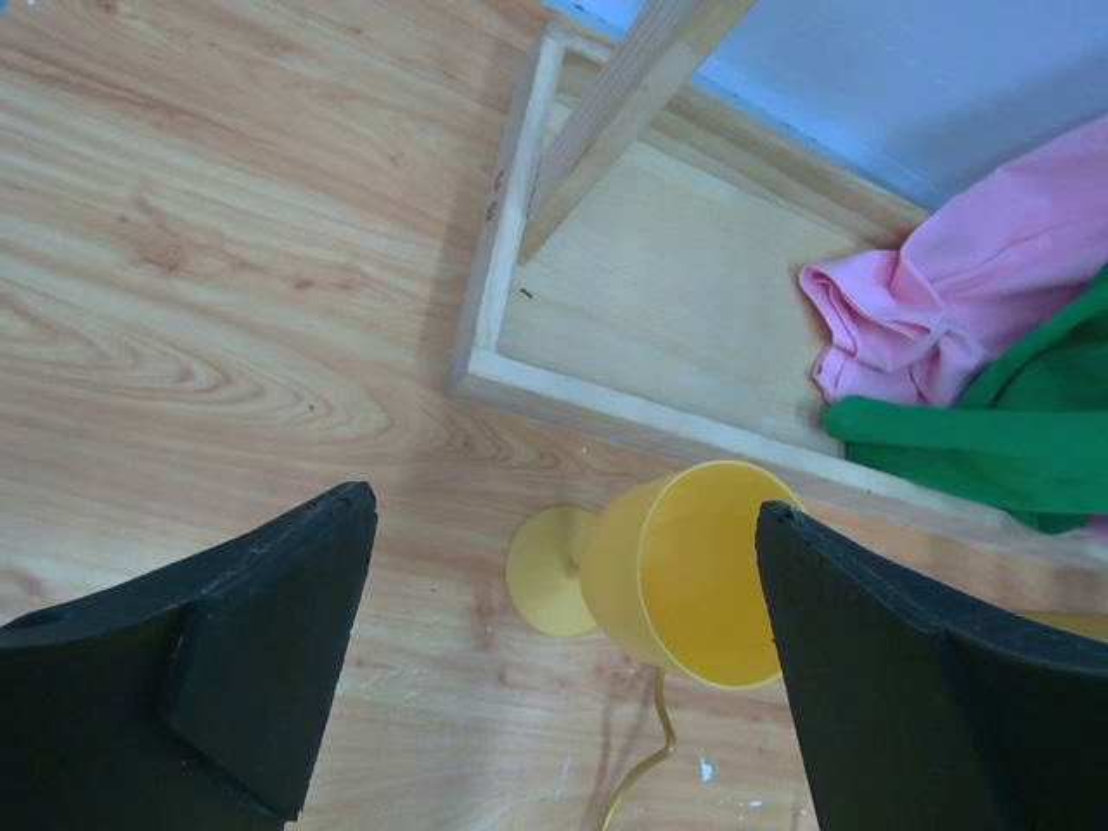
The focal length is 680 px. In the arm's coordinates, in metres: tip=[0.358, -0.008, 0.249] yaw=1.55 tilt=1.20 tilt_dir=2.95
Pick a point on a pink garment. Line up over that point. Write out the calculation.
Pink garment: pixel (918, 315)
Where the gripper would land: (392, 570)
Error right in the image ~ 0.341 m
Error up in the image ~ 0.189 m
Image right, in the arm's axes = (cos(yaw), sin(yaw)) = (cos(1.55), sin(1.55)) = (0.021, 1.000)
Image up, in the arm's axes = (-sin(yaw), cos(yaw)) = (-1.000, 0.021)
Move = error right * image right + error up * image up = 0.341 * (0.021, 1.000) + 0.189 * (-1.000, 0.021) = (-0.182, 0.345) m
Goal = tip + move = (0.358, -0.008) + (-0.182, 0.345) = (0.176, 0.337) m
Length of the move = sqrt((-0.182)**2 + 0.345**2) = 0.390 m
Lined up to begin with (within 0.02 m)? 0.390 >= 0.02, so no
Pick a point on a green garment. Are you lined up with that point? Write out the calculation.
Green garment: pixel (1022, 445)
Where the gripper would land: (392, 570)
Error right in the image ~ 0.332 m
Error up in the image ~ 0.078 m
Image right, in the arm's axes = (cos(yaw), sin(yaw)) = (cos(1.55), sin(1.55)) = (0.021, 1.000)
Image up, in the arm's axes = (-sin(yaw), cos(yaw)) = (-1.000, 0.021)
Move = error right * image right + error up * image up = 0.332 * (0.021, 1.000) + 0.078 * (-1.000, 0.021) = (-0.071, 0.334) m
Goal = tip + move = (0.358, -0.008) + (-0.071, 0.334) = (0.287, 0.326) m
Length of the move = sqrt((-0.071)**2 + 0.334**2) = 0.341 m
Lined up (within 0.02 m)? 0.341 >= 0.02, so no
